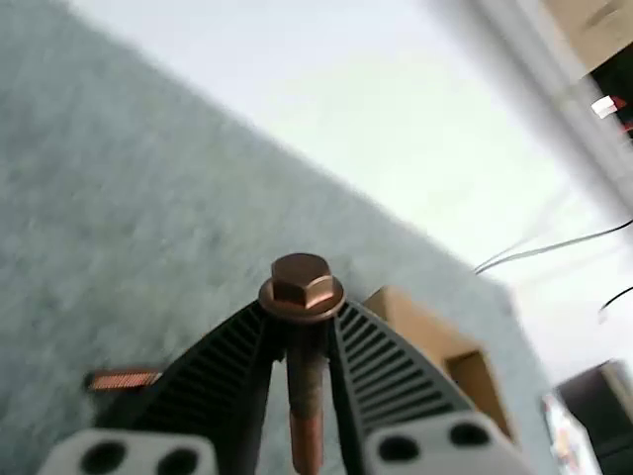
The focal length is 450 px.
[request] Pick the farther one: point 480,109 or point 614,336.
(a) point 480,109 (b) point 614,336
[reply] (b)
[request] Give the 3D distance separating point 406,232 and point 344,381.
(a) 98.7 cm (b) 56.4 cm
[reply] (b)
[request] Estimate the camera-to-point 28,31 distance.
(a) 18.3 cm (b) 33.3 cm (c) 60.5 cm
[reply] (b)
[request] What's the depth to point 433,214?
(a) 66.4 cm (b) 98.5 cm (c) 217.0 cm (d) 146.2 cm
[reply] (a)
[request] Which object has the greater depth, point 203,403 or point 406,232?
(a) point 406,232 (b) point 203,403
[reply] (a)
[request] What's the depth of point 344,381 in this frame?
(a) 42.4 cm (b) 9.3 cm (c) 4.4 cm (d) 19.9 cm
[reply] (b)
